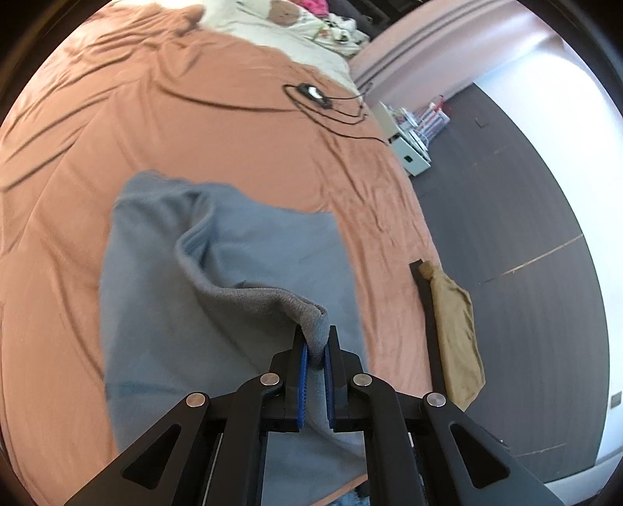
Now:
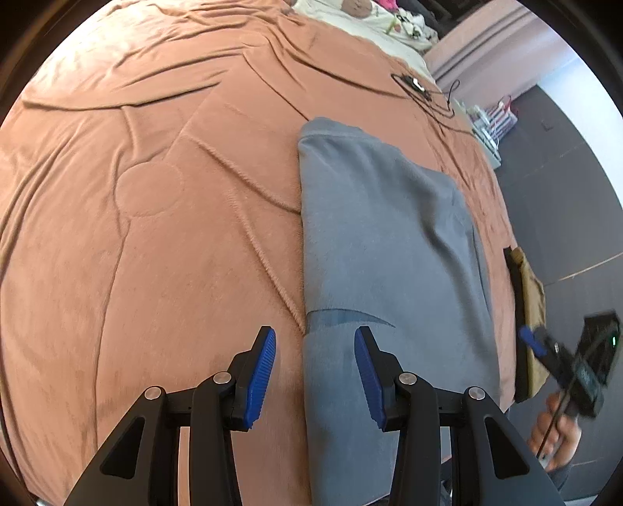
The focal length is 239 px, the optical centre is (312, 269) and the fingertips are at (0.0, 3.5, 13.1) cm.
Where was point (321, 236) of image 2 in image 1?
[106, 316]
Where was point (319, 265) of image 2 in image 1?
[105, 343]
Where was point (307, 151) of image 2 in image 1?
[114, 220]
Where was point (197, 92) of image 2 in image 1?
[54, 160]
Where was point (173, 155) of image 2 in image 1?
[22, 245]
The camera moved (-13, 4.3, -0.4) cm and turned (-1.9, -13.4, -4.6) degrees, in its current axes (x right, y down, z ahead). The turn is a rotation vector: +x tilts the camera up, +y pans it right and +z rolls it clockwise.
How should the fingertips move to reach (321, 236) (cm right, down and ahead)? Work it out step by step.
In image 1: (106, 316)
Lens distortion: too large to triangulate
Estimated depth ~ 16.9 cm
Right of the camera = (x - centre x) * depth / focal length = (321 - 312) * 16.9 / 239 = 0.6 cm
Down from the camera = (y - centre y) * depth / focal length = (236 - 269) * 16.9 / 239 = -2.3 cm
Offset = (right, down, depth) - fingertips = (0.6, -2.3, 16.9) - (0.0, 3.5, 13.1) = (0.6, -5.8, 3.8) cm
Is that point where the fingertips would close? no
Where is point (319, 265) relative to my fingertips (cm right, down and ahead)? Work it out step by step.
In image 1: (105, 343)
Lens distortion: too large to triangulate
Estimated depth ~ 16.0 cm
Right of the camera = (x - centre x) * depth / focal length = (319 - 312) * 16.0 / 239 = 0.5 cm
Down from the camera = (y - centre y) * depth / focal length = (265 - 269) * 16.0 / 239 = -0.3 cm
Offset = (right, down, depth) - fingertips = (0.5, -0.3, 16.0) - (0.0, 3.5, 13.1) = (0.5, -3.8, 2.9) cm
Is that point where the fingertips would close? no
